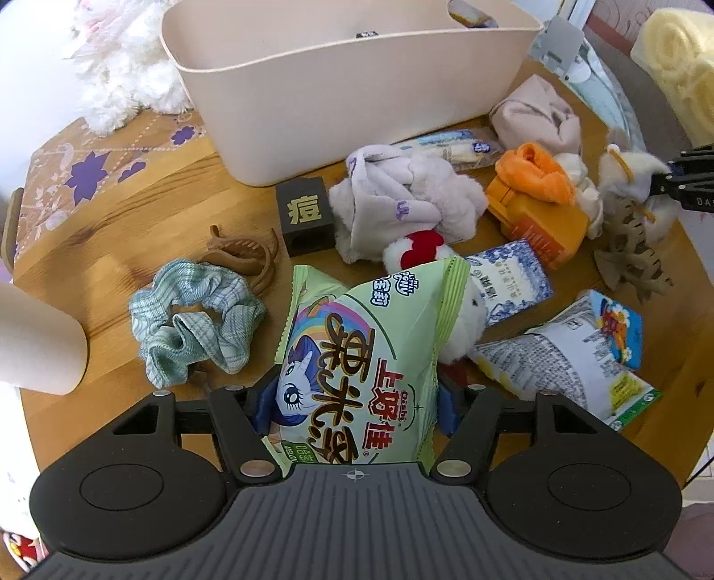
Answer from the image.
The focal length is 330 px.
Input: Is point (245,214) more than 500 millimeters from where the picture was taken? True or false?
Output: False
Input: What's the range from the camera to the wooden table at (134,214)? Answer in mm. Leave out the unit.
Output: 235
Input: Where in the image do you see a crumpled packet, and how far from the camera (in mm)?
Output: (571,357), 157 millimeters
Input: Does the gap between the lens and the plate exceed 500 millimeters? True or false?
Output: Not visible
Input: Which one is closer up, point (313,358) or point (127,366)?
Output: point (313,358)
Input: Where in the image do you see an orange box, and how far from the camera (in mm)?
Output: (540,223), 200 millimeters
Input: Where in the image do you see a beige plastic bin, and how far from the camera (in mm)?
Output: (348,80), 167 millimeters
